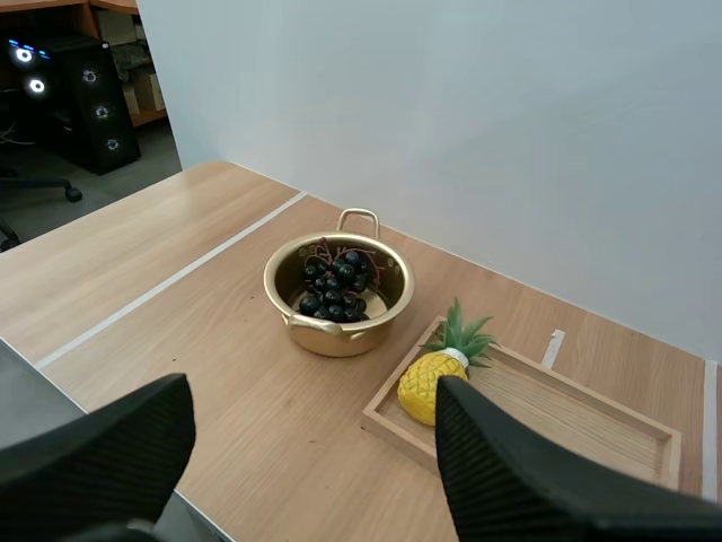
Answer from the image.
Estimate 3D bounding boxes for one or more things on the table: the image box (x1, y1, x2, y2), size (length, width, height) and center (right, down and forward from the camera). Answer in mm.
gold metal pot: [264, 209, 414, 357]; [164, 160, 89]; [-25, 26, 501] mm

